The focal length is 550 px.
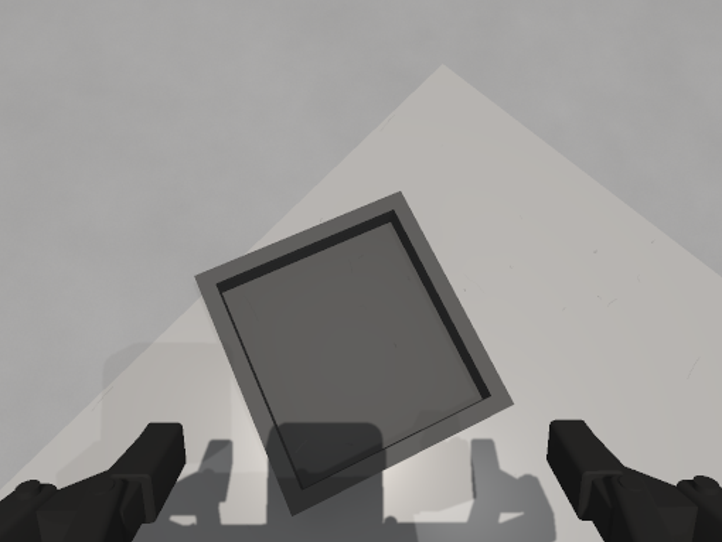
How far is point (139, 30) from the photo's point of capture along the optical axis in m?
0.28

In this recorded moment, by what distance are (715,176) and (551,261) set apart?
0.320 ft

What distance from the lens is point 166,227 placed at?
24.9cm

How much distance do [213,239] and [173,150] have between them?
49 millimetres

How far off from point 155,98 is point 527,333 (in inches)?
8.12

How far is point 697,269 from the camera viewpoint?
0.25 meters

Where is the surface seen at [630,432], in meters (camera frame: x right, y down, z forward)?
(0.113, 0.068, 0.230)

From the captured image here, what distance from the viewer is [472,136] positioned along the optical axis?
0.885 ft

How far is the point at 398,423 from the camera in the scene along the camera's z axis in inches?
8.80

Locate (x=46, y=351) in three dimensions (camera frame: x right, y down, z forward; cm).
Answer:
(-13.1, 3.4, 22.9)

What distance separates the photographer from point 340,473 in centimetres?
20.4

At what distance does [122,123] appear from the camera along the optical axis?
0.26 metres

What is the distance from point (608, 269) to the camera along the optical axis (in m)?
0.25
